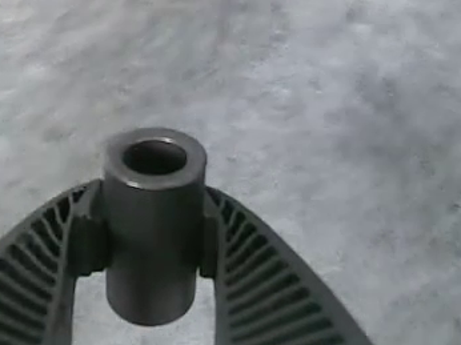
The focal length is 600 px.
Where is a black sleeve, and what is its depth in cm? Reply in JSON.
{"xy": [152, 221], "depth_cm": 10.9}
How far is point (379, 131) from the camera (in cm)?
22.7
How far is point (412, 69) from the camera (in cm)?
23.1
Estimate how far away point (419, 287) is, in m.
0.20
